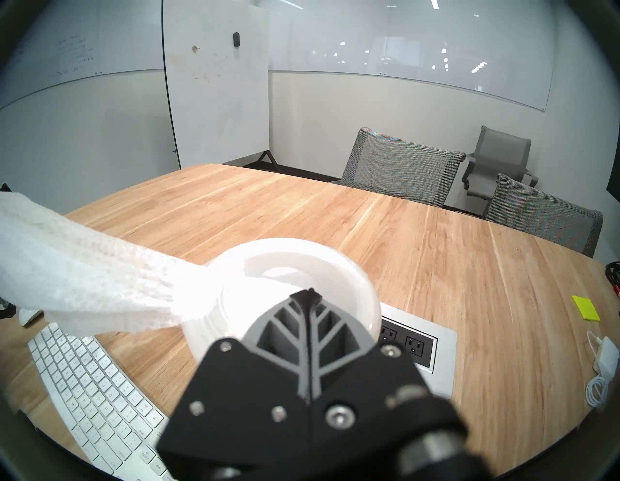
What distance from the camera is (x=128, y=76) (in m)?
1.48

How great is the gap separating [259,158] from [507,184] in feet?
8.98

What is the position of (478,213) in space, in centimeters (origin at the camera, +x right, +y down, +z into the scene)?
(172.0, -22.0, 217.4)

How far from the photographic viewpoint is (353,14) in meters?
1.88

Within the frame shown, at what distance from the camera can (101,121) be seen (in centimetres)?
144.2

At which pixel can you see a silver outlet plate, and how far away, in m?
(419, 339), 0.337 m

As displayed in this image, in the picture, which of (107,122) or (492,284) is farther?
(107,122)

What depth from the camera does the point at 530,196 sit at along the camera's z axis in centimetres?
64.8

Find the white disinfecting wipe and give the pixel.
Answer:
(83,268)

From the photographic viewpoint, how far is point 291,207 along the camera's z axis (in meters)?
0.69

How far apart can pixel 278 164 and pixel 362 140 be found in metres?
2.26

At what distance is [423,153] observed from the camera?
825 millimetres

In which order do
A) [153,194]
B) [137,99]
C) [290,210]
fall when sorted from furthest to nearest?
[137,99], [153,194], [290,210]

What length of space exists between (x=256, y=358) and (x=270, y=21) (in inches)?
128.49

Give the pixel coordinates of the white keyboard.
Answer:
(83, 380)

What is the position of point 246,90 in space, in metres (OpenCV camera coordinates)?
(-0.600, -1.453, 2.222)

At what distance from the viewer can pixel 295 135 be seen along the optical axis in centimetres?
277.7

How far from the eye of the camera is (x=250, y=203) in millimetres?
693

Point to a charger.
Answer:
(607, 353)

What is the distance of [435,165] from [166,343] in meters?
0.91

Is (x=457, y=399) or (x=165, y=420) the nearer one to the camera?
(x=165, y=420)
